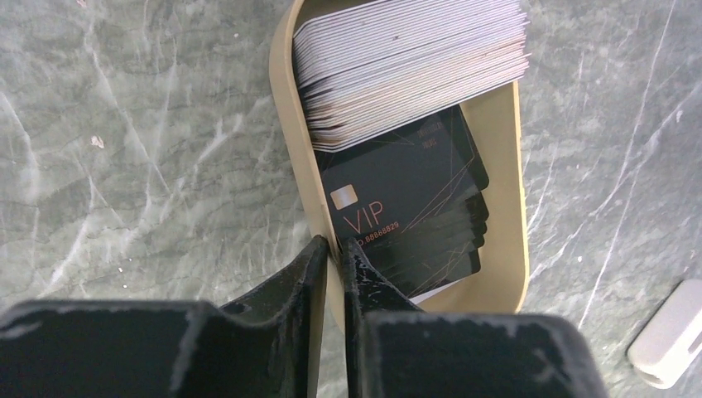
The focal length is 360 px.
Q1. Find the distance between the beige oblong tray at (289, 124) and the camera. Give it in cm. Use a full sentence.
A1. In this image, the depth of the beige oblong tray at (289, 124) is roughly 13.3 cm.

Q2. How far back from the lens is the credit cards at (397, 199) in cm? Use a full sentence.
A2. From the lens, the credit cards at (397, 199) are about 16.9 cm away.

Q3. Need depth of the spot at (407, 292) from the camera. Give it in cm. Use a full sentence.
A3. The spot at (407, 292) appears at a camera distance of 18.6 cm.

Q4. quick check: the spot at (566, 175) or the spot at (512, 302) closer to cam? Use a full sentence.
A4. In this photo, of the spot at (566, 175) and the spot at (512, 302), the one closer to the camera is the spot at (512, 302).

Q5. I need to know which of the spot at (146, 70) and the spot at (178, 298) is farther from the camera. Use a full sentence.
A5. Of the spot at (146, 70) and the spot at (178, 298), the camera is farther from the spot at (178, 298).

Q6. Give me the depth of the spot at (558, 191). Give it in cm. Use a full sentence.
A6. Judging by eye, the spot at (558, 191) is 24.9 cm from the camera.

